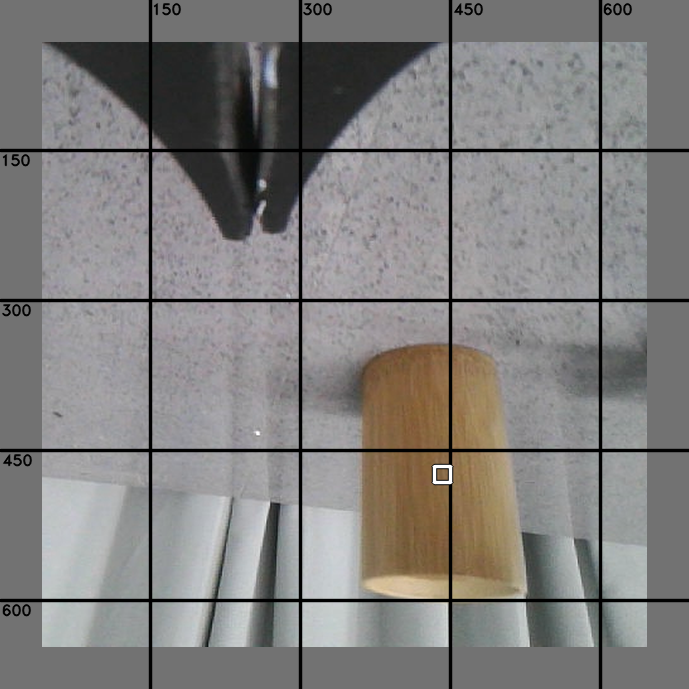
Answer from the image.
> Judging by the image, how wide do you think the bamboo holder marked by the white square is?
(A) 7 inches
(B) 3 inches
B
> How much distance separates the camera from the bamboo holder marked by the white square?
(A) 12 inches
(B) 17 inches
A
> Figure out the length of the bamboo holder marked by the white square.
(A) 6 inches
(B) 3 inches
A
